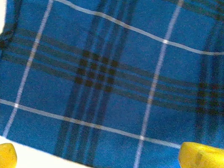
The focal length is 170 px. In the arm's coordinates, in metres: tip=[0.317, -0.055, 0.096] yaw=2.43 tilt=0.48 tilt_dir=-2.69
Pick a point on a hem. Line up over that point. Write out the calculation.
Hem: pixel (91, 165)
Where the gripper would land: (81, 123)
Offset right in the image ≈ 0.009 m
Offset up in the image ≈ -0.042 m
Image right, in the arm's axes = (cos(yaw), sin(yaw)) = (cos(2.43), sin(2.43)) = (-0.757, 0.653)
Image up, in the arm's axes = (-sin(yaw), cos(yaw)) = (-0.653, -0.757)
Move = offset right × image right + offset up × image up = 0.009 × (-0.757, 0.653) + (-0.042) × (-0.653, -0.757) = (0.021, 0.038) m
New position = tip + move = (0.317, -0.055) + (0.021, 0.038) = (0.338, -0.017) m
Distance to move = √(0.021² + 0.038²) = 0.043 m
Lined up before moving (within 0.02 m)? 0.043 ≥ 0.02, so no
